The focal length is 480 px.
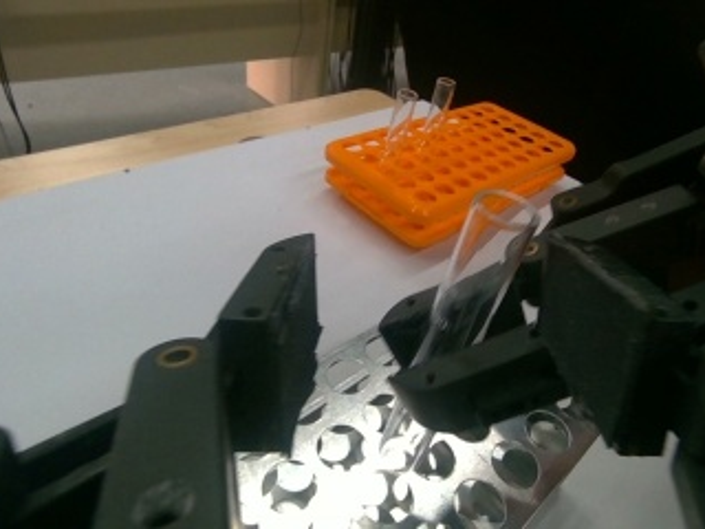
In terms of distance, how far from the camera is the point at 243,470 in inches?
6.52

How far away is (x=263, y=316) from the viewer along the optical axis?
3.09 inches

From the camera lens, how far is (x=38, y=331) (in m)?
0.289

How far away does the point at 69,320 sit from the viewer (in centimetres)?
29.8

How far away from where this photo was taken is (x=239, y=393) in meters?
0.082

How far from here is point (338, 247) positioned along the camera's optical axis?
0.384 meters

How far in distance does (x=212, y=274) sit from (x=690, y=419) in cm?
31.6

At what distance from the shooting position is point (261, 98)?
2.278m

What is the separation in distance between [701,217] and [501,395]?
0.075 meters

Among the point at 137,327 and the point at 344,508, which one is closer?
the point at 344,508

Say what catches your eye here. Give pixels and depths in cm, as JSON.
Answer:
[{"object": "perforated metal rack", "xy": [443, 472], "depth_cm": 17.1}]

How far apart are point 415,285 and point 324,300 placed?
0.071m

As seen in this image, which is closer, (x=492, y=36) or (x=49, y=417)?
(x=49, y=417)

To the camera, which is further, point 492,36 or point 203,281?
point 492,36

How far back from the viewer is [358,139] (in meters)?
0.425

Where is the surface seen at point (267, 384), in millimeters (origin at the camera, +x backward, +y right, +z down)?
(-82, -14, 20)

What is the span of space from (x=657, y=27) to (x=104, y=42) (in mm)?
1379

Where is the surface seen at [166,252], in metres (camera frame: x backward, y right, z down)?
(-0.356, -0.135, -0.009)
